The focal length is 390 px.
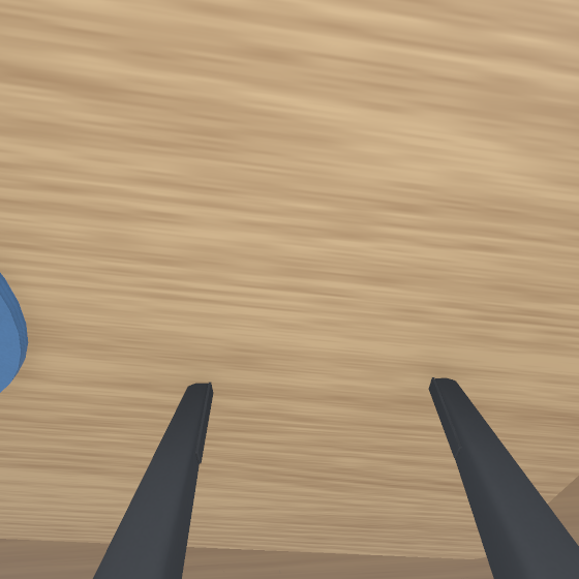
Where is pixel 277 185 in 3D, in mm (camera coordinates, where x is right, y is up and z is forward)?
(-3, 24, 87)

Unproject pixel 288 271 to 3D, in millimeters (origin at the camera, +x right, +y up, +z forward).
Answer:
(0, 5, 101)

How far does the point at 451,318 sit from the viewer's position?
0.366ft

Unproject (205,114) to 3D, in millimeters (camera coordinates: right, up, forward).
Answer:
(-17, 36, 78)

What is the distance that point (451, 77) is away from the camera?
0.075 metres

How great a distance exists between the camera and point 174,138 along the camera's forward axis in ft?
0.266

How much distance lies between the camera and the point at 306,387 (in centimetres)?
12.9

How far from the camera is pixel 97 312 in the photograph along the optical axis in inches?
4.29

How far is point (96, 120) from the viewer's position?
3.11 inches

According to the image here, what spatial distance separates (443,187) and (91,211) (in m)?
0.082

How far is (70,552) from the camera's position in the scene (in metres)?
0.208

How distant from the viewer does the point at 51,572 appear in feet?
0.737

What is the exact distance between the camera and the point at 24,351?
11.5 centimetres
